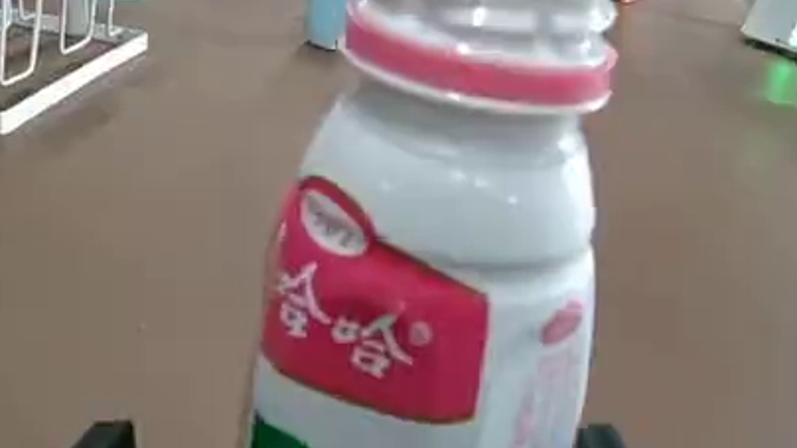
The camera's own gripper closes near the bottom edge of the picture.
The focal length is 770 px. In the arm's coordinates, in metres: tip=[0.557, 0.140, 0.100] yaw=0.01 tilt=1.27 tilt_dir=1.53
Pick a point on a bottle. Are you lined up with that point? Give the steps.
Bottle: at (423, 358)
Where the gripper would land, going straight down: (361, 434)
Error right in the image ≈ 0.005 m
Error up in the image ≈ -0.034 m (as if seen from straight overhead; perspective puts the point's pixel above the landing spot)
Image right, in the arm's axes = (cos(yaw), sin(yaw)) = (cos(0.01), sin(0.01)) = (1.000, 0.010)
Image up, in the arm's axes = (-sin(yaw), cos(yaw)) = (-0.010, 1.000)
Move = error right × image right + error up × image up = 0.005 × (1.000, 0.010) + (-0.034) × (-0.010, 1.000) = (0.005, -0.034) m
New position = tip + move = (0.557, 0.140) + (0.005, -0.034) = (0.562, 0.106) m
Distance to move = √(0.005² + (-0.034)²) = 0.034 m
Lined up (within 0.02 m)? 0.034 ≥ 0.02, so no
